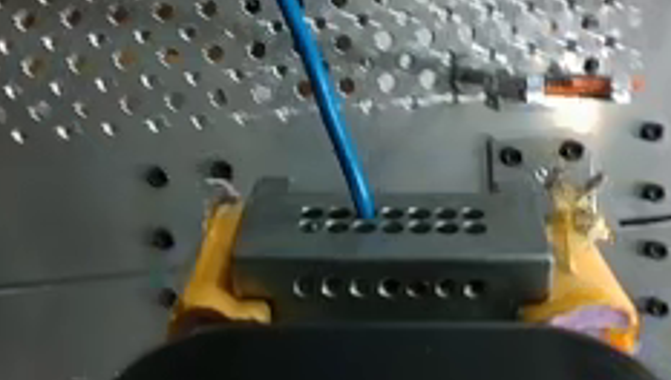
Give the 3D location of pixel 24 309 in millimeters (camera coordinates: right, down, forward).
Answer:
(-147, 57, 424)

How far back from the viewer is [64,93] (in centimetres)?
41.3

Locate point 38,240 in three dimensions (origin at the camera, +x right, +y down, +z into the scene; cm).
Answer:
(-13.9, 2.4, 42.0)

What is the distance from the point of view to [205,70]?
42.4cm

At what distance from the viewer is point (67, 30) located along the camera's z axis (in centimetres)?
41.0

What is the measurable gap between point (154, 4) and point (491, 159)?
0.180 metres

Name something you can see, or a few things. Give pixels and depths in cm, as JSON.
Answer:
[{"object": "connector", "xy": [545, 84], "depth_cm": 43.1}]

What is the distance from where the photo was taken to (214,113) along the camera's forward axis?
427 mm

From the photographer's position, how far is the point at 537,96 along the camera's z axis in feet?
1.414

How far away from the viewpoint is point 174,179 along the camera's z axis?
42.0 cm

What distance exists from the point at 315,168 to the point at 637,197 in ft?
0.553

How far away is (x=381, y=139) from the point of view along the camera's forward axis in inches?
17.12

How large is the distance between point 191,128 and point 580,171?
0.197 meters

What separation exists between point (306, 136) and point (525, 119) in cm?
11.1

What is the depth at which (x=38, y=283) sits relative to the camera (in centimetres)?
42.4
